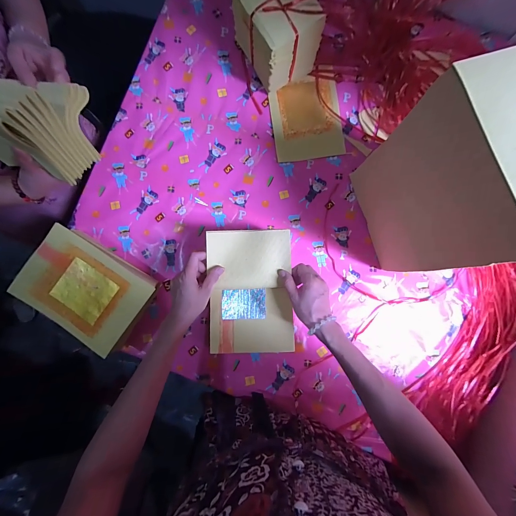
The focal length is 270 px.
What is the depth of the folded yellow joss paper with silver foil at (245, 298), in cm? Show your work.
Edges: (250, 230), (250, 353)
Actual span ≈ 23.3 cm
Span in the image = 353 - 230 = 123 px
Distance from the camera = focal length × actual span / span in the image = 270 × 23.3 / 123 = 51.1 cm
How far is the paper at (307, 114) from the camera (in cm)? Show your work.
Edges: (300, 81), (312, 159)
Actual span ≈ 18.4 cm
Span in the image = √((312 - 300)² + (159 - 81)²) = 79 px
Distance from the camera = focal length × actual span / span in the image = 270 × 18.4 / 79 = 62.9 cm
